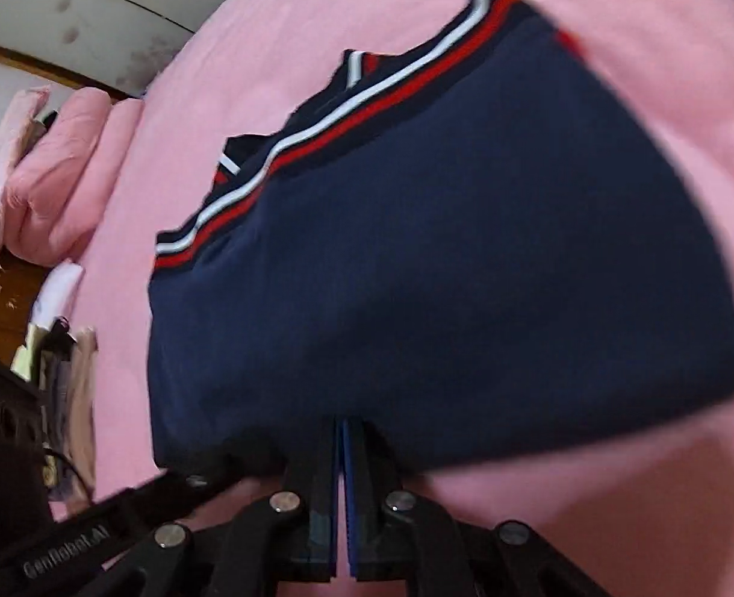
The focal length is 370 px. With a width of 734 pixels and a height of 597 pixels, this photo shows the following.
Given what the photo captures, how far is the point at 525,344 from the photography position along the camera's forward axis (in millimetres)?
99

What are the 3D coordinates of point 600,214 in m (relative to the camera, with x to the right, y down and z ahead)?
(0.067, -0.025, 0.088)

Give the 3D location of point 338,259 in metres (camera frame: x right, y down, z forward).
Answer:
(-0.010, -0.014, 0.136)

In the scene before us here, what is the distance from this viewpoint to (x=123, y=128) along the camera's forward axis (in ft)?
3.142

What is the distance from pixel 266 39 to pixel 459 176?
0.364m

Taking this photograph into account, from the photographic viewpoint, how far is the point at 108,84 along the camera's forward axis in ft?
4.871

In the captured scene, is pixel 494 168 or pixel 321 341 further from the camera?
pixel 321 341

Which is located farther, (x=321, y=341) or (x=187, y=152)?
(x=187, y=152)

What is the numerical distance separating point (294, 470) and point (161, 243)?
0.207 metres

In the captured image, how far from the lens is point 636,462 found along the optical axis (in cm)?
6.7

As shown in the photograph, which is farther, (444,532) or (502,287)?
(502,287)

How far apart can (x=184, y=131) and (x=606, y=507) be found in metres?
0.549

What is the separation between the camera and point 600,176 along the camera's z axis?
0.288ft

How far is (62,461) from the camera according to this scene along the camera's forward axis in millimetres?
328

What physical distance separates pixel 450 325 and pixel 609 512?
2.88 inches

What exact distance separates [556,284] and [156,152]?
0.638 meters

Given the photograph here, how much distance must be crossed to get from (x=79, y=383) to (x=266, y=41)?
20.94 inches

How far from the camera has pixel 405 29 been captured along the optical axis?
0.172 meters

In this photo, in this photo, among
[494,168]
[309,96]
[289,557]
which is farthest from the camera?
[309,96]

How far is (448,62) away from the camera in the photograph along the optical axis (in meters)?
0.126

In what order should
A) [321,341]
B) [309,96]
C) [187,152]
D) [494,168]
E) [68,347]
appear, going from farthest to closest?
[68,347] > [187,152] > [309,96] > [321,341] > [494,168]

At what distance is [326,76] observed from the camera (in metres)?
0.211

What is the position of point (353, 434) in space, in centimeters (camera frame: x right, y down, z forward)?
(-0.4, 4.2, 10.9)
